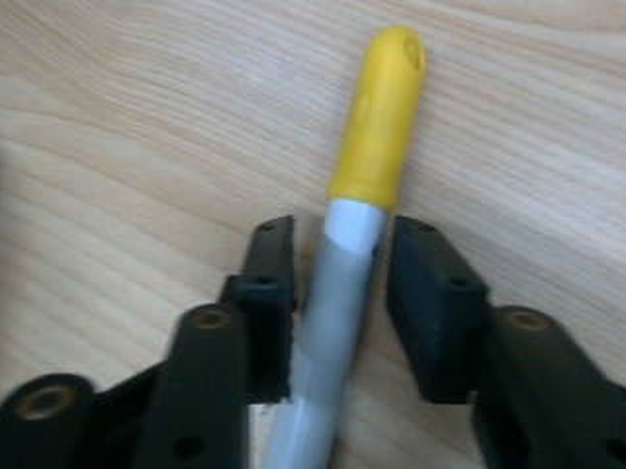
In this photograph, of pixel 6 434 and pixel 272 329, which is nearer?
pixel 6 434

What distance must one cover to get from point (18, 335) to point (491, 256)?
0.434ft

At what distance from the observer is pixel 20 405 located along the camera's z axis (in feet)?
0.181

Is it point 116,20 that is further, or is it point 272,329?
point 116,20

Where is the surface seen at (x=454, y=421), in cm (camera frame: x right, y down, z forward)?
(3.5, 4.7, 10.7)

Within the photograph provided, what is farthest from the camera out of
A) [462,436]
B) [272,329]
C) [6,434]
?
[462,436]

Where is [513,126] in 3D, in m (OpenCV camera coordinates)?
(0.054, -0.029, 0.115)

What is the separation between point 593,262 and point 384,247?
5.3 cm

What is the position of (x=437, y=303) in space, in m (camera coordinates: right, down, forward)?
(0.021, 0.012, 0.072)

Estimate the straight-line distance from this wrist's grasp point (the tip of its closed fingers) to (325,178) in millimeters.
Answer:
22

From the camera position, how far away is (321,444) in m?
0.086

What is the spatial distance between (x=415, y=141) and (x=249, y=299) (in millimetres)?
69

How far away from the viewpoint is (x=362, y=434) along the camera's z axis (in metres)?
0.108

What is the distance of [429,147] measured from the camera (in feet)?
0.380

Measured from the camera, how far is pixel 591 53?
0.116 metres

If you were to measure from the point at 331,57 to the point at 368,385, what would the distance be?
0.297ft

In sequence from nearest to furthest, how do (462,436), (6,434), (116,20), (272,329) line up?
(6,434) → (272,329) → (462,436) → (116,20)

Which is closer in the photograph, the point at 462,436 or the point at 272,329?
the point at 272,329

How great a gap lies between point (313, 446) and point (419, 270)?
0.135 ft

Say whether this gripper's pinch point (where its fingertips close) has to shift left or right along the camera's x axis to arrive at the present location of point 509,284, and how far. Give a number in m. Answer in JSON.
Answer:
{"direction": "right", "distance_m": 0.045}

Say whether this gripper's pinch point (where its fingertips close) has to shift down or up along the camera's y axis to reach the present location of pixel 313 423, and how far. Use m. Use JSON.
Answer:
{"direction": "down", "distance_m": 0.031}

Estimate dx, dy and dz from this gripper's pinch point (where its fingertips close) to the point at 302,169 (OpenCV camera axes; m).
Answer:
(-0.009, -0.024, 0.005)

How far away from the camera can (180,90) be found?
0.123 metres

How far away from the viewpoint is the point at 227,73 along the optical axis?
123 millimetres

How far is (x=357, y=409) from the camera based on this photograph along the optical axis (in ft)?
0.357

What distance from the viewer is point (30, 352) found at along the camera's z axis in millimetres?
117

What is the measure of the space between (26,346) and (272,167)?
8.6 centimetres
